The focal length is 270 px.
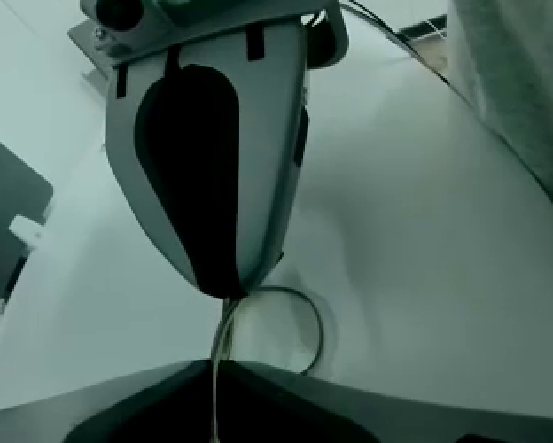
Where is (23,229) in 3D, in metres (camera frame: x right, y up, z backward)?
(-0.428, -0.010, -0.331)

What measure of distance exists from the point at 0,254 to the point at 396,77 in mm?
584

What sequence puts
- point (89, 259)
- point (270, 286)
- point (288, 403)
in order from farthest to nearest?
point (89, 259) > point (270, 286) > point (288, 403)

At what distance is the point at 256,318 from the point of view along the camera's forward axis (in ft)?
0.50

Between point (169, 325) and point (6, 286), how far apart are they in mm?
373

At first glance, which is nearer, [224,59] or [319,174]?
[224,59]

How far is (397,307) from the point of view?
12.9 cm

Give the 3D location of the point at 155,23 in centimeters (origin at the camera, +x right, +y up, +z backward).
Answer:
(-4.5, 8.1, -8.7)

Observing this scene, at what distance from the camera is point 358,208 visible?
172 millimetres

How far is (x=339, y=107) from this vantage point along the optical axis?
24.4 centimetres

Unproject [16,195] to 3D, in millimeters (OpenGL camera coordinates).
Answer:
(-452, 53, -334)

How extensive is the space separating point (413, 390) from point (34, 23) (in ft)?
3.83

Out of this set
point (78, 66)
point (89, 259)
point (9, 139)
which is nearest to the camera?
point (89, 259)

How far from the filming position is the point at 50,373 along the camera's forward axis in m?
0.17

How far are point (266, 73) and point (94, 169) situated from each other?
0.48 metres

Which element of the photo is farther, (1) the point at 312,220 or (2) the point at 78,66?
(2) the point at 78,66

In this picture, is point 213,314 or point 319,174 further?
point 319,174

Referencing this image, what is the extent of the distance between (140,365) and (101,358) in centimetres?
4.7

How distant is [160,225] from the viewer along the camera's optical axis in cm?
10.6

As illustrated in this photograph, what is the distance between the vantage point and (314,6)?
8.2 cm

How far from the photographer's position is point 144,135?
0.11 meters

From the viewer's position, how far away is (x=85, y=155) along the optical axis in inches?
20.80

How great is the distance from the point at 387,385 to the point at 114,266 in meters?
0.24
